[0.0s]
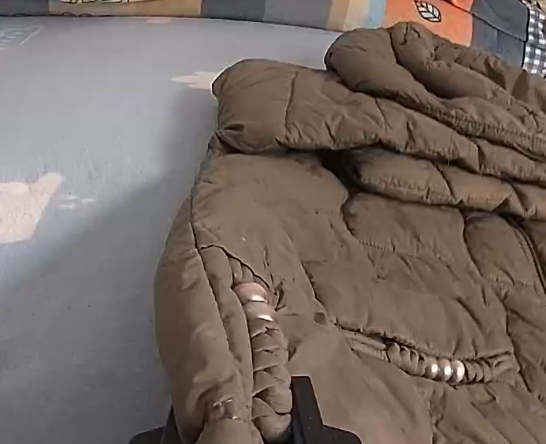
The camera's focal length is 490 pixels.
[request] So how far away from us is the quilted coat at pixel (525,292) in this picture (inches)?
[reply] 11.6
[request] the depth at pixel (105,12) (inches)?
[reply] 30.3
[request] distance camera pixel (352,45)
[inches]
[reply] 17.8
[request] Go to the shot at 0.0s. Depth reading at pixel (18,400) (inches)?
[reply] 8.9
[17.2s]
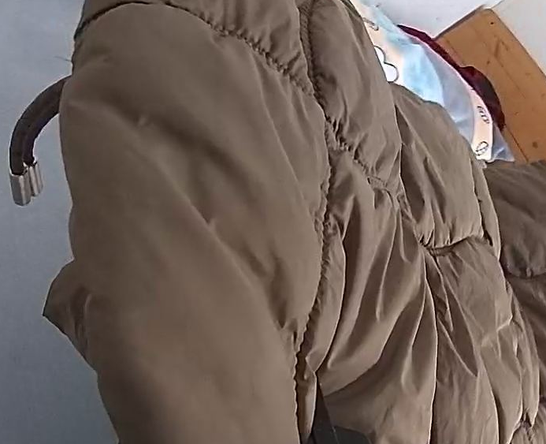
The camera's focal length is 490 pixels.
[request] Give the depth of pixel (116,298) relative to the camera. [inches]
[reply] 2.4
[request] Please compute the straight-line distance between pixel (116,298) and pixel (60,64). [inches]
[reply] 16.2
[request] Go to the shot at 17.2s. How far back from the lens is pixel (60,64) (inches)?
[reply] 15.7
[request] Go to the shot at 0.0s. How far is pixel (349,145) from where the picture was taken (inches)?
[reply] 13.9
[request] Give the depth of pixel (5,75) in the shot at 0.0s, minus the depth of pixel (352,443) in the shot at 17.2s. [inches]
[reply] 18.5
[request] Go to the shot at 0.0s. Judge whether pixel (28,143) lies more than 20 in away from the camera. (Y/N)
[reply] N
